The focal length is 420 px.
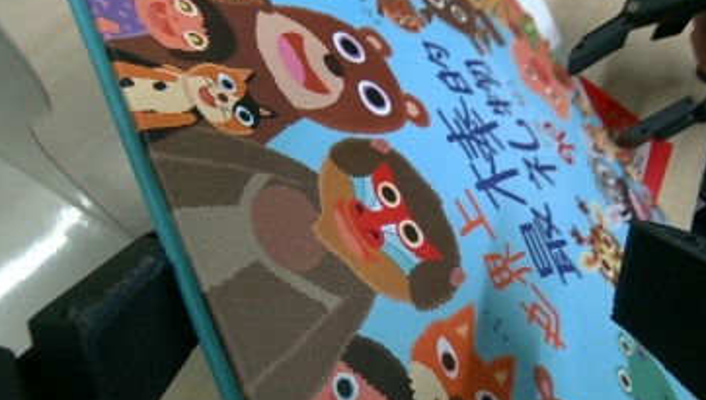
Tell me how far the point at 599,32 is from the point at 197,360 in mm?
276

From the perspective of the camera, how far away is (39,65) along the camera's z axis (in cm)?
21.2

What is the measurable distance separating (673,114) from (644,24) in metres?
0.063

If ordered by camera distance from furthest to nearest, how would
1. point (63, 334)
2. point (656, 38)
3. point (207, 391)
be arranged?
point (656, 38), point (207, 391), point (63, 334)

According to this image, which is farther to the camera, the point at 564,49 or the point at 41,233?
the point at 564,49

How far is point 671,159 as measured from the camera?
0.295 metres

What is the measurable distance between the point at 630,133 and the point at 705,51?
0.319ft

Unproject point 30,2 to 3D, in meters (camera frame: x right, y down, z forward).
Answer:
(-0.162, -0.099, 0.222)

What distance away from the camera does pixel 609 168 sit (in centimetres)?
22.5

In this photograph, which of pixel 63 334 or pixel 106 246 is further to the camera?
pixel 106 246

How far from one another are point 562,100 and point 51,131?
0.851 feet

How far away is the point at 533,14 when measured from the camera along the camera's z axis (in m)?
0.284

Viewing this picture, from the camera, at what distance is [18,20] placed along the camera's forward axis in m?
0.218

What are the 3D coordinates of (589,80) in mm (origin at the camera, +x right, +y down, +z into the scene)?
(173, -87, 299)

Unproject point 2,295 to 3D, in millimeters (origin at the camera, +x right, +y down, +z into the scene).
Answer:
(-138, 38, 173)

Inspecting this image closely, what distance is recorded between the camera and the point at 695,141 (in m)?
0.309

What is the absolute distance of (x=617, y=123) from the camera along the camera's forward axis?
28.8cm

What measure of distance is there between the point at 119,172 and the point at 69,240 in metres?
0.037

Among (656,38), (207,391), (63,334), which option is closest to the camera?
(63,334)

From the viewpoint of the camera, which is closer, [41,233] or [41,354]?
[41,354]

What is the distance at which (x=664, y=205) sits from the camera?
277mm

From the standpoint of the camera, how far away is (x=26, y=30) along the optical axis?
21.7 centimetres

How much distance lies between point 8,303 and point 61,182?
54mm
